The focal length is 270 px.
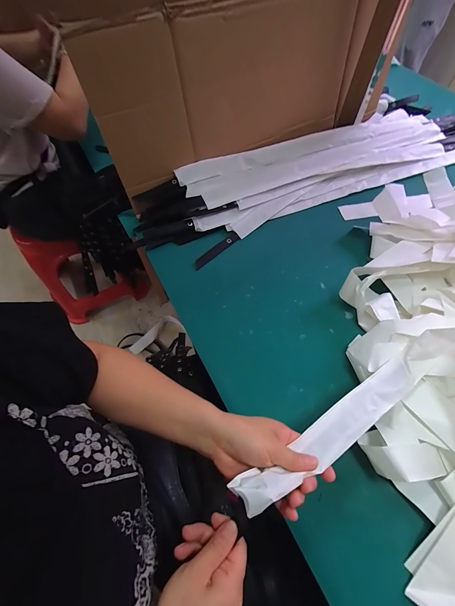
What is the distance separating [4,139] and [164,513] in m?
0.947

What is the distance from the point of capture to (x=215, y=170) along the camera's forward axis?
62.4 cm

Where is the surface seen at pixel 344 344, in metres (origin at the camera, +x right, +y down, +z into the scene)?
(0.204, 0.073, 0.468)

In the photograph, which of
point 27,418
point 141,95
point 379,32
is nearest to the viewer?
point 27,418

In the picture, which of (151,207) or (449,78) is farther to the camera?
(449,78)

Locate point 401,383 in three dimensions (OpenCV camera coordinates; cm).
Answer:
(24.1, 11.2, 37.2)

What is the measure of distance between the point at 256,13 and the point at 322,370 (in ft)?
2.270

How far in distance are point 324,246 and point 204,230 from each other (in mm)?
266

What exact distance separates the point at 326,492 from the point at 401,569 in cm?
11.0

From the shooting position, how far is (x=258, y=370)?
0.443 m

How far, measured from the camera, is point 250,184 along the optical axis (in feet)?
2.043

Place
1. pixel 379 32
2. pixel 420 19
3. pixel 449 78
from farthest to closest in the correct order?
pixel 449 78, pixel 420 19, pixel 379 32

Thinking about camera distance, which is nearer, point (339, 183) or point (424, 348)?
point (424, 348)

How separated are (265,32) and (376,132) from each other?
1.178 feet

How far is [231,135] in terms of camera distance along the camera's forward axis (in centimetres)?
81.0

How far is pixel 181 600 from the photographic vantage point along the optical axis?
235 mm

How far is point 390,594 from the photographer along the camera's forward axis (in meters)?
0.317

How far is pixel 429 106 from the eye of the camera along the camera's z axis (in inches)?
33.25

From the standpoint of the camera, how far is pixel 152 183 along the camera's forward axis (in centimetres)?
61.2

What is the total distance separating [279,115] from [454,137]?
0.507 meters

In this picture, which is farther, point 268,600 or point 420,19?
point 420,19

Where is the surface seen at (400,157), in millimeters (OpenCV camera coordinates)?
(456, -384, 706)

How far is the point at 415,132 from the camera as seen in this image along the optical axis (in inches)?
29.47
